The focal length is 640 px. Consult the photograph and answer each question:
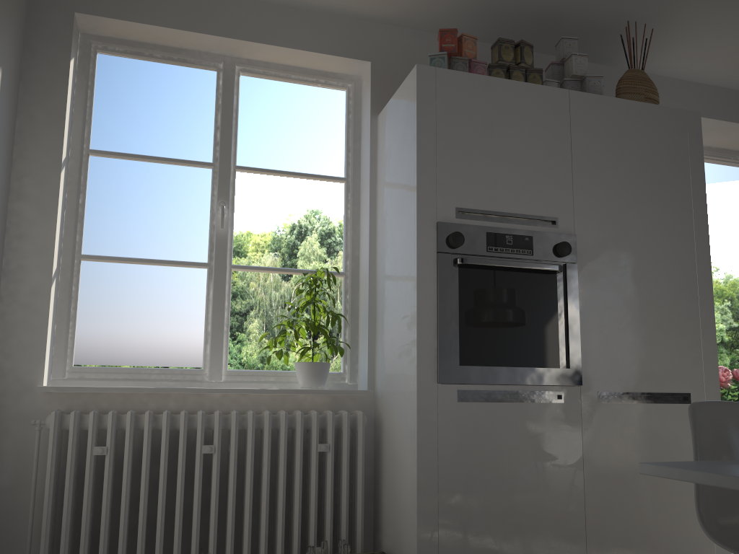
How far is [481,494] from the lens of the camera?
2.34 m

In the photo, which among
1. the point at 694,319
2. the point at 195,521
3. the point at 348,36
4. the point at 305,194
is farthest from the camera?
the point at 305,194

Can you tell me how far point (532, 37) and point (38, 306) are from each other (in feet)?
8.41

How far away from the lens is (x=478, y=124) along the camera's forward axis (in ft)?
8.36

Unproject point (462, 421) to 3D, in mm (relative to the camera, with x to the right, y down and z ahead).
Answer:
(344, 440, 2353)

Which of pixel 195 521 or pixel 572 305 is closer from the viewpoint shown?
pixel 195 521

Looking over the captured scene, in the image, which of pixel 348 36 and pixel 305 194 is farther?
pixel 305 194

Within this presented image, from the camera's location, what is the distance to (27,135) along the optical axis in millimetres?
2530

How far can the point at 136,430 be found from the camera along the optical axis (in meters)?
2.41

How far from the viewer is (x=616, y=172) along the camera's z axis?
2.71 metres

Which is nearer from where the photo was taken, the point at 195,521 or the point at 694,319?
the point at 195,521

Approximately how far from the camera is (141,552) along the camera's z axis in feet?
7.57

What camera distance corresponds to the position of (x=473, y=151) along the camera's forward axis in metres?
2.52

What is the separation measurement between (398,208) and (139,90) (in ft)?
4.28

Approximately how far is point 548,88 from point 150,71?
1759mm

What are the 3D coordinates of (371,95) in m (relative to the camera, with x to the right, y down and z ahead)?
(0.01, -0.97, 2.99)

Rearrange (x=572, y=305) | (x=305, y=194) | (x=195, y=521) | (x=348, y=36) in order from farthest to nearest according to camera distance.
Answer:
(x=305, y=194)
(x=348, y=36)
(x=572, y=305)
(x=195, y=521)

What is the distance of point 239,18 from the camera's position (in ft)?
9.37

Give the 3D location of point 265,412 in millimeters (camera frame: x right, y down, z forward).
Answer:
(-413, 436, 2530)

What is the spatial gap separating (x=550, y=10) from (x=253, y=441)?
233 cm

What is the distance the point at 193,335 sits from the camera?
2.79m

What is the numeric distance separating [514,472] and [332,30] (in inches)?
83.4

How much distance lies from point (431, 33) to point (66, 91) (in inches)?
66.7
